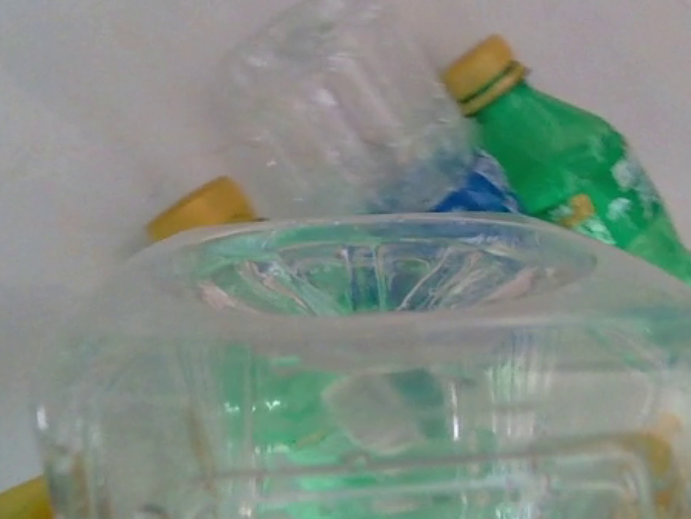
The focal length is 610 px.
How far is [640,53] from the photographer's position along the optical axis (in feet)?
1.098

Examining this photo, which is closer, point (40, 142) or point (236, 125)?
point (40, 142)

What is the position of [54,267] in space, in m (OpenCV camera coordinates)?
(-0.089, 0.002, 0.190)

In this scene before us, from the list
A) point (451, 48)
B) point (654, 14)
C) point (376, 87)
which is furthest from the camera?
point (654, 14)

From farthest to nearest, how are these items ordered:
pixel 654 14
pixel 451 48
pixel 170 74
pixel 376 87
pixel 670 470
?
pixel 654 14 > pixel 451 48 > pixel 170 74 > pixel 376 87 > pixel 670 470

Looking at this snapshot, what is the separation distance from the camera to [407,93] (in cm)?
18.7

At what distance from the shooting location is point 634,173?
0.231 metres

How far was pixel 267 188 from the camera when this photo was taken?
0.224m

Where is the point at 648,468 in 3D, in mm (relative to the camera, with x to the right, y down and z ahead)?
(37, 25, 72)

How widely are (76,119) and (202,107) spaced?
41 mm

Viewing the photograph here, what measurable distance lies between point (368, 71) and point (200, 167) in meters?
0.070

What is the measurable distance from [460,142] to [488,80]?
0.052 meters

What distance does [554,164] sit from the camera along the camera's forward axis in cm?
22.8

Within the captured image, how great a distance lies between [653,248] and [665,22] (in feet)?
0.637

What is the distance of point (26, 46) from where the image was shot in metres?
0.191

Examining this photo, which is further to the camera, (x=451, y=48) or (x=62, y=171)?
(x=451, y=48)

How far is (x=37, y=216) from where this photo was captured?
0.189 meters

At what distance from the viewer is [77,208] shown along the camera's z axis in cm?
19.4

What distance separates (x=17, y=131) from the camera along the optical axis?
0.188 m

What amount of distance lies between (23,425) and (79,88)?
105mm

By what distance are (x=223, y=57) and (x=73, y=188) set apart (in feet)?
0.233

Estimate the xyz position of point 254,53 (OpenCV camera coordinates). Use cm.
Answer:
(-3.4, -7.7, 22.4)

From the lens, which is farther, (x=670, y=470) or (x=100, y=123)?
(x=100, y=123)
